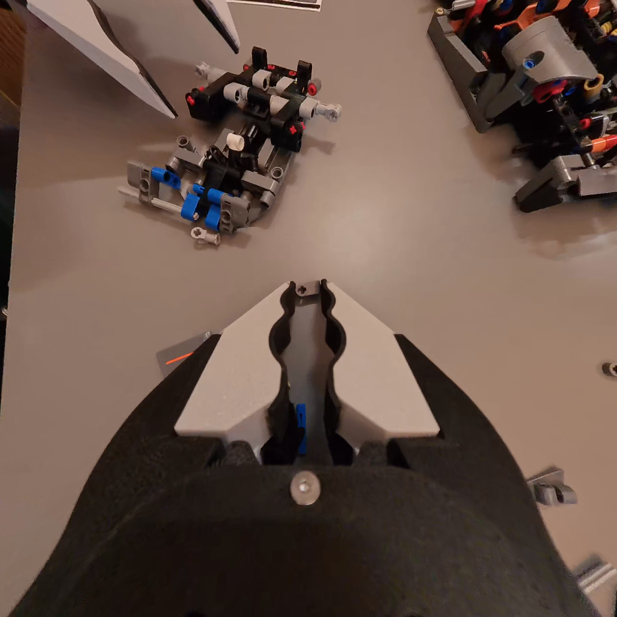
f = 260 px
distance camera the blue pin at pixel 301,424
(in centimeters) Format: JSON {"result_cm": 13.6}
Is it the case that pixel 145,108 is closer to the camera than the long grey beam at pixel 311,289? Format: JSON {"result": false}
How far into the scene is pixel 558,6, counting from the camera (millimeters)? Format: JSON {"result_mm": 154}
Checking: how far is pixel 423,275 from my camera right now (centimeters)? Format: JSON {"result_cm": 15.9}
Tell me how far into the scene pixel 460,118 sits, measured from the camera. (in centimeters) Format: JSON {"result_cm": 18.5}
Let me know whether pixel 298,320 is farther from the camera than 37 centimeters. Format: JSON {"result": false}
